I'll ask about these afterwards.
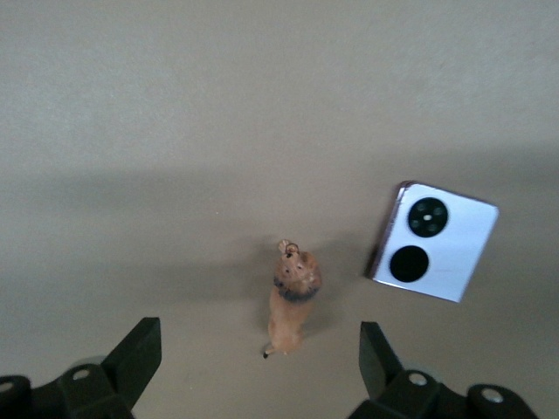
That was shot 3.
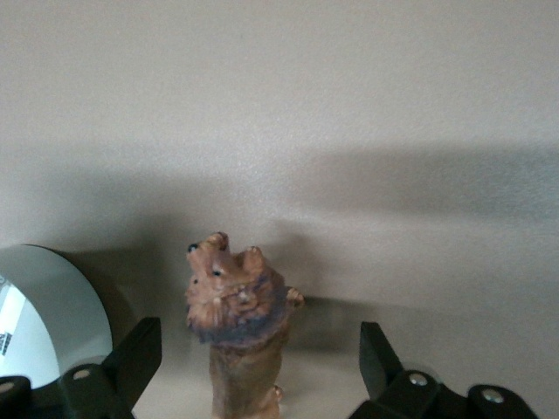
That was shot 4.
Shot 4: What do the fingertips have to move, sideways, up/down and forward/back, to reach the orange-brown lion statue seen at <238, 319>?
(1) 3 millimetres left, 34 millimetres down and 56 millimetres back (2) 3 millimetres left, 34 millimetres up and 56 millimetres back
(2)

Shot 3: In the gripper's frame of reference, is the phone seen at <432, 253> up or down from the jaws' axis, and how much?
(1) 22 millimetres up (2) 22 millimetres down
(1)

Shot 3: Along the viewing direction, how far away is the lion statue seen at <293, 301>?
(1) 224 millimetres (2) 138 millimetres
(1)

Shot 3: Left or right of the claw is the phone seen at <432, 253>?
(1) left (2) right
(2)

